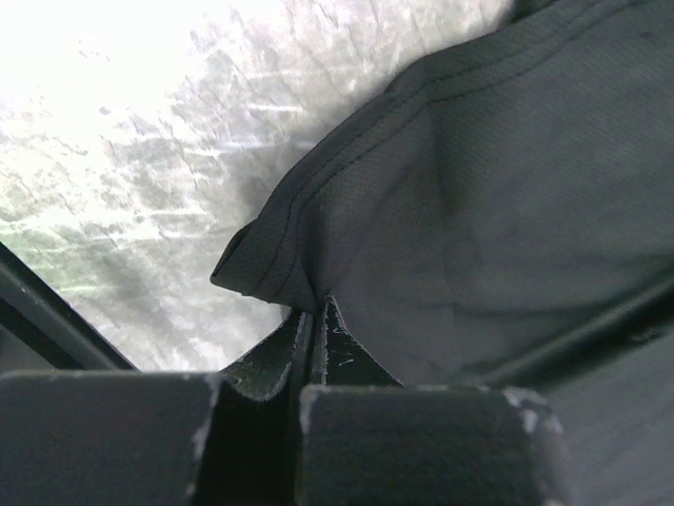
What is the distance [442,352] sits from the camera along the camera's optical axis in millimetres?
199

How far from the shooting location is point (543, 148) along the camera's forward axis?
149 mm

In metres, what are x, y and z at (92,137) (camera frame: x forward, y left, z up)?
(0.124, 0.074, 0.036)

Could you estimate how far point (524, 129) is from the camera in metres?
0.143

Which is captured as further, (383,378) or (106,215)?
(106,215)

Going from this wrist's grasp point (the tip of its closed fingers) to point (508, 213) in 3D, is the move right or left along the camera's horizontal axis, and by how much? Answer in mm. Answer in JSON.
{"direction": "right", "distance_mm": 74}

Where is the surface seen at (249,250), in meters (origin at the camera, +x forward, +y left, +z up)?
(0.137, 0.029, 0.002)

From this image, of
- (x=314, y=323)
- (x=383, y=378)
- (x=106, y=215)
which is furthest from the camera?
(x=106, y=215)

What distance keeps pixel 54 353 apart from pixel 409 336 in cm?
14.8

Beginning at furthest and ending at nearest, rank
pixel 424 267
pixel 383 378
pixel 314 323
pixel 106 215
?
pixel 424 267 → pixel 106 215 → pixel 314 323 → pixel 383 378

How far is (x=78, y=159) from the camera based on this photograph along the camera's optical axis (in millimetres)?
126

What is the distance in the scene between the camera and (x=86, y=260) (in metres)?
0.146

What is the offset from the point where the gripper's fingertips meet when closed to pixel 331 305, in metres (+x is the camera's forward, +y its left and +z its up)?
(-0.020, -0.005, 0.002)

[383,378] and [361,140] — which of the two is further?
[361,140]

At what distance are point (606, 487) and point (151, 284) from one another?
35.5 centimetres

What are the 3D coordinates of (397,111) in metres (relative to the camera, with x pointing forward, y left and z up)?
(0.131, -0.020, 0.046)

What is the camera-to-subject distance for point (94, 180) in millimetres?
131

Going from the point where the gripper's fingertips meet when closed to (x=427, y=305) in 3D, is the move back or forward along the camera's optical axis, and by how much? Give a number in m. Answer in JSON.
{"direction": "forward", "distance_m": 0.030}

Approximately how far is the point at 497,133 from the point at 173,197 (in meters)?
0.113

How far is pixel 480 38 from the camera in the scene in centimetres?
12.6

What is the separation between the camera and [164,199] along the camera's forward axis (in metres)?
0.139

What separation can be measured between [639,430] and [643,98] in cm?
23.1

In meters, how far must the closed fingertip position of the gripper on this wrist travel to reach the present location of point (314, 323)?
0.032

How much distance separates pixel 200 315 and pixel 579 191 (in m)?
0.161

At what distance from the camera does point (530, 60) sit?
13.1 cm

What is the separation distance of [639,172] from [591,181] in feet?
0.068
